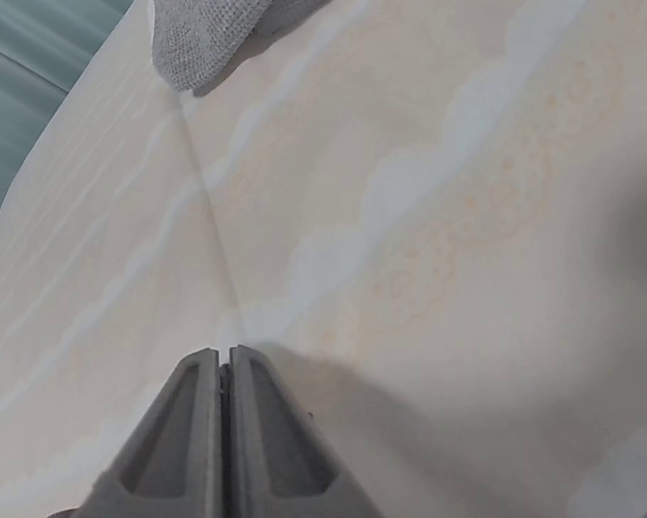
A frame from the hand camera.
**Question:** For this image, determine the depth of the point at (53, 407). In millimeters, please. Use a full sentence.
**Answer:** The point at (53, 407) lies at roughly 167 millimeters from the camera.

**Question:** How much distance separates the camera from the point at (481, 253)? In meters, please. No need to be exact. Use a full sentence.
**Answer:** The estimated depth of the point at (481, 253) from the camera is 0.08 meters.

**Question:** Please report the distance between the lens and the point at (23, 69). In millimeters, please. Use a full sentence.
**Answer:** The camera is separated from the point at (23, 69) by 966 millimeters.

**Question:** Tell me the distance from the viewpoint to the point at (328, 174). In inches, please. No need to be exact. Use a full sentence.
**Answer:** The distance from the camera to the point at (328, 174) is 4 inches.

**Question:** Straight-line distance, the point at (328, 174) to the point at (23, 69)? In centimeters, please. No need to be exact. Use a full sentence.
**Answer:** As the crow flies, the point at (328, 174) to the point at (23, 69) is 158 centimeters.

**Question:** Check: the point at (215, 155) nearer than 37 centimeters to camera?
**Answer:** Yes.

